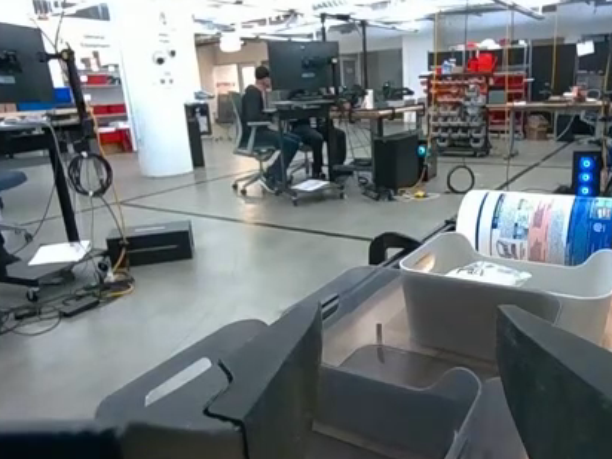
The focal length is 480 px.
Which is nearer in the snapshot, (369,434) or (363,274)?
(369,434)

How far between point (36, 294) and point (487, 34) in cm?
398.9

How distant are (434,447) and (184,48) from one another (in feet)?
15.230

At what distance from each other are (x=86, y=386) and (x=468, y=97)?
3495 millimetres

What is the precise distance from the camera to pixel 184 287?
7.710ft

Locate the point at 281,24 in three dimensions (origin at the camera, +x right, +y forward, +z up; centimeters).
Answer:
(-21.9, 466.1, 194.7)

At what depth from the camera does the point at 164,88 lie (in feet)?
14.332

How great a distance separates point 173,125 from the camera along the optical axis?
4.454 metres

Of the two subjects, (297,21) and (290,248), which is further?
(297,21)

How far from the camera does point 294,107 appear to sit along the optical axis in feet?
11.071

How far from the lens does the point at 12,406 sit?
169.2 centimetres

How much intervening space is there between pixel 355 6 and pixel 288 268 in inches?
121.50

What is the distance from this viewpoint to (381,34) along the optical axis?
443.3 cm

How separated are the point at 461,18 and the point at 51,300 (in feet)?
12.681

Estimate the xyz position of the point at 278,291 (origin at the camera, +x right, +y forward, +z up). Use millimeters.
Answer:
(-114, 2148, -276)

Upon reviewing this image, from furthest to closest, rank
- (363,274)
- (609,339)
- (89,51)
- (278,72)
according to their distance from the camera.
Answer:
(89,51) → (278,72) → (363,274) → (609,339)

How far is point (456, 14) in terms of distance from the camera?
13.779 feet

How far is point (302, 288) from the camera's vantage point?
2.141 metres

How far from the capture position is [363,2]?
438.6 centimetres

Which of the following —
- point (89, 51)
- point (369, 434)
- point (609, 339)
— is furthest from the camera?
point (89, 51)

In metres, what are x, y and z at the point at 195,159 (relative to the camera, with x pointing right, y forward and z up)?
(-1.009, 4.638, 0.646)

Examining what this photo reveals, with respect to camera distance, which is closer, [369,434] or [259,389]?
[259,389]

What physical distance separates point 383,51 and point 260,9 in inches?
47.73
